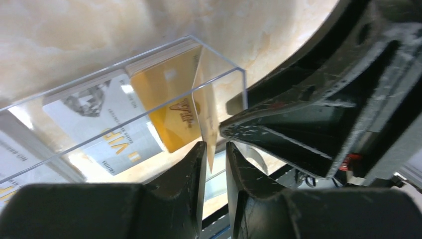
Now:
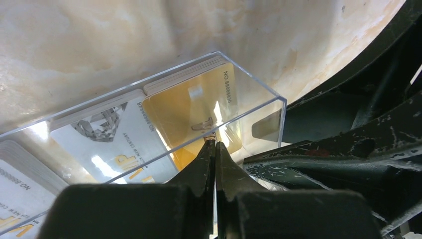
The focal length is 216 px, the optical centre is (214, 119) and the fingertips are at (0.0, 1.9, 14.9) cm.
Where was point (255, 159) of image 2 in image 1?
[228, 121]
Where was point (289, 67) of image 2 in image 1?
[264, 49]
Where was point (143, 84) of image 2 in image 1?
[124, 64]
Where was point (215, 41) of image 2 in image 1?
[196, 24]
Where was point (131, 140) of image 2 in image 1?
[116, 115]
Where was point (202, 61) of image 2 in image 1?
[177, 44]
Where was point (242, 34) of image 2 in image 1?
[219, 17]
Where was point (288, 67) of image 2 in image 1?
[263, 49]
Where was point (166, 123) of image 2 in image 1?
[147, 100]
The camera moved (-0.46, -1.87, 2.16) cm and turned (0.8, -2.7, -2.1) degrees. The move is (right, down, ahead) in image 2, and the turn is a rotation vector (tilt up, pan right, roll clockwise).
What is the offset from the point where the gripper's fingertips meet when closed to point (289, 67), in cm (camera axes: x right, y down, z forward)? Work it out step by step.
Same point in image 1: (264, 49)
Lens distortion: small, but there's too little parallax to triangulate reliably
Depth by eye ≈ 18.5 cm
Right of the camera = (x - centre x) × depth / focal length = (289 - 214) × 18.5 / 216 = 6.4 cm
Down from the camera = (y - centre y) × depth / focal length = (67 - 119) × 18.5 / 216 = -4.5 cm
From the fingertips = (right, down, depth) - fingertips = (6.4, -4.5, 18.5) - (0.0, 1.9, 14.9) = (6.4, -6.4, 3.6) cm
Is that point where the fingertips would close? no
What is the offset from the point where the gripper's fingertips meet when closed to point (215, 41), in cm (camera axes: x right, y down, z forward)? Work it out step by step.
Same point in image 1: (196, 24)
Lens distortion: small
Without the rotation = (196, 24) rotated by (-0.8, 2.7, 2.1) degrees = (210, 27)
Shift in y = 27 - 41 = -14 px
Pixels from centre = 27 - 119 = -92 px
Depth = (focal length × move down - pixels from centre × move ahead) / shift = (216 × (-1.87) - (-92) × 2.16) / (-14) = (-403.92 - (-198.72)) / (-14) = -205.2 / (-14) = 14.7 cm
Right of the camera = (x - centre x) × depth / focal length = (215 - 214) × 14.7 / 216 = 0.1 cm
Down from the camera = (y - centre y) × depth / focal length = (41 - 119) × 14.7 / 216 = -5.3 cm
From the fingertips = (right, down, depth) - fingertips = (0.1, -5.3, 14.7) - (0.0, 1.9, 14.9) = (0.1, -7.2, -0.2) cm
Is that point where the fingertips would close? no
